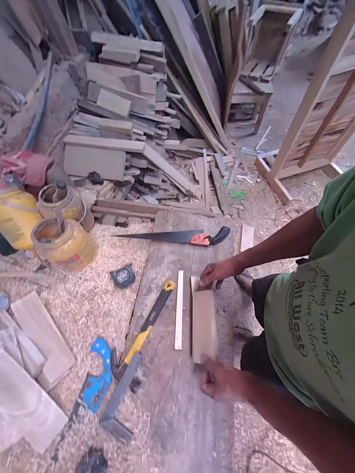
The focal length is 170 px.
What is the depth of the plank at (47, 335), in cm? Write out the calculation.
Opposite edges: (16, 301), (61, 379)
Physical span ≈ 29.0 cm
Span in the image = sqrt((61 - 16)^2 + (379 - 301)^2) = 90 px
Distance = focal length * physical span / span in the image = 170 * 29.0 / 90 = 54.8 cm
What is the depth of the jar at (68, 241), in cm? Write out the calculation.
Opposite edges: (33, 246), (98, 246)
Physical span ≈ 24.5 cm
Span in the image = 98 - 33 = 65 px
Distance = focal length * physical span / span in the image = 170 * 24.5 / 65 = 64.1 cm
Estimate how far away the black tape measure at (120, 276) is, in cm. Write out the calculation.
Opposite edges: (113, 282), (134, 273)
Physical span ≈ 9.1 cm
Span in the image = sqrt((134 - 113)^2 + (282 - 273)^2) = 23 px
Distance = focal length * physical span / span in the image = 170 * 9.1 / 23 = 67.3 cm
